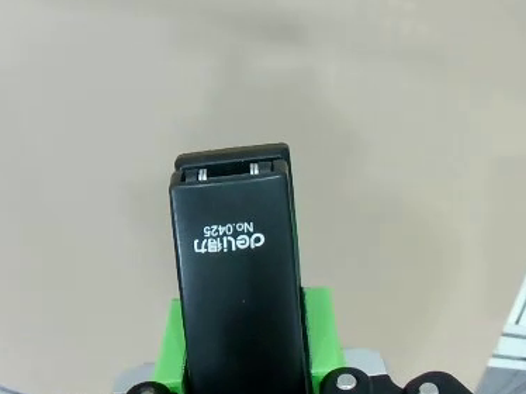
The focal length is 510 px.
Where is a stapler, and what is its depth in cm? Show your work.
Pixel: (238, 334)
Endpoints: (183, 329), (304, 321)
Apparent size = √((304 − 183)² + (329 − 321)²) = 121 px
Physical size ≈ 2.7 cm
Distance = focal length × physical size ÷ apparent size = 510 × 2.7 ÷ 121 = 11.4 cm
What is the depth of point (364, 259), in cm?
34.9
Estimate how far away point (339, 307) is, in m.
0.361
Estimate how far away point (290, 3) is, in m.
0.309
